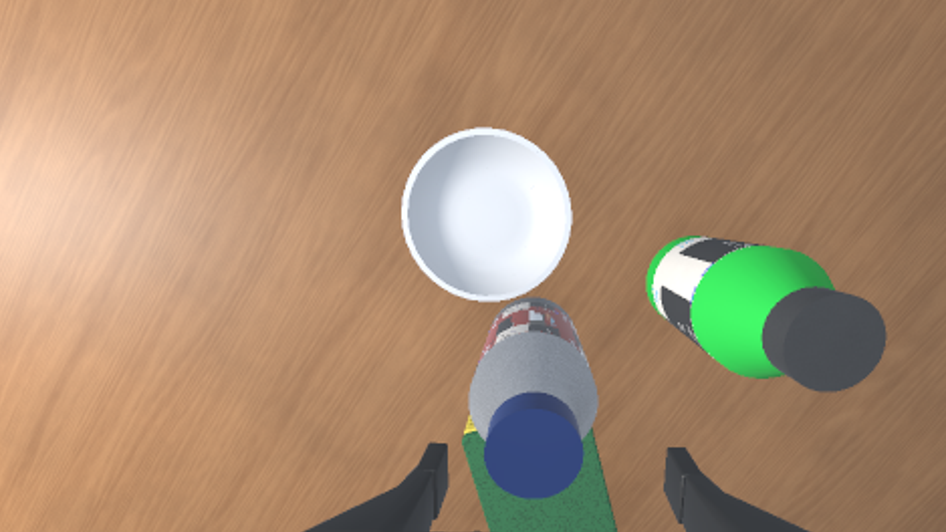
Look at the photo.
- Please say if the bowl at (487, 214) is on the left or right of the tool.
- Left
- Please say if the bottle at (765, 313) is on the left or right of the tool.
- Right
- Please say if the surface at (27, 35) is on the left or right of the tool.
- Left
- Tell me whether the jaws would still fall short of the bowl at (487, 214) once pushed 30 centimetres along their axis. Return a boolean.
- False
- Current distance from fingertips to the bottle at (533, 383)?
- Around 2.8 centimetres
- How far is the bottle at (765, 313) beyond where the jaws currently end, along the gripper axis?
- Around 1.8 centimetres
